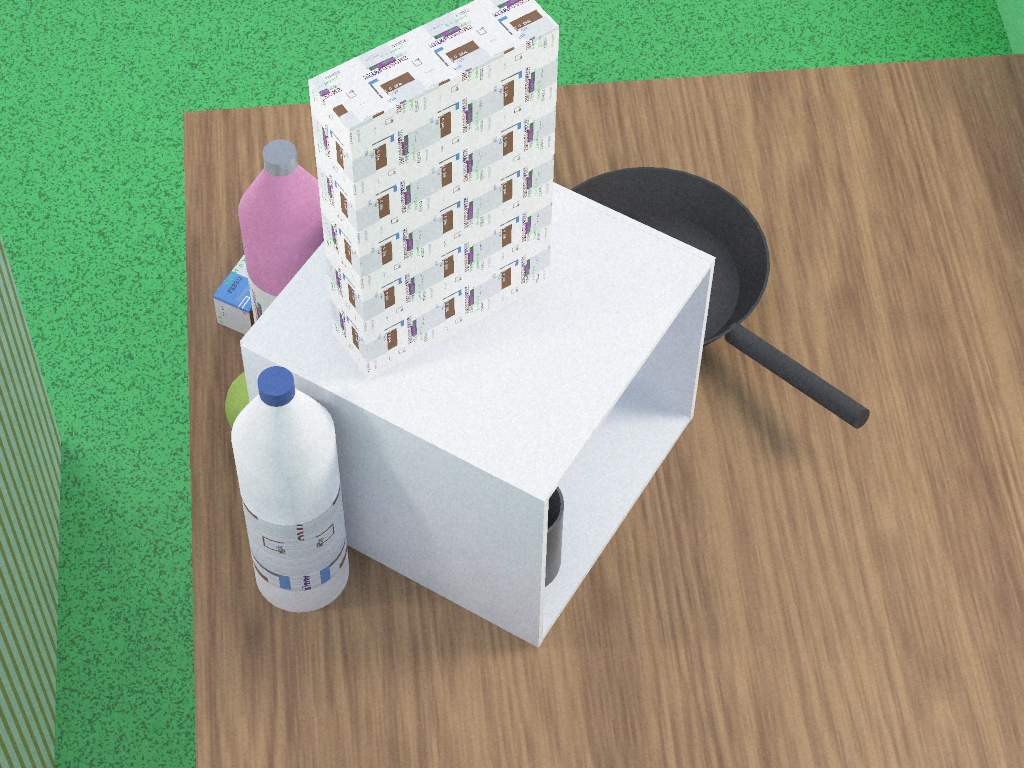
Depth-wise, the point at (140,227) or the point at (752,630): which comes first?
The point at (752,630).

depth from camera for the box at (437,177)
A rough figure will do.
1.7 m.

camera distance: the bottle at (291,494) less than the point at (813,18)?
Yes.

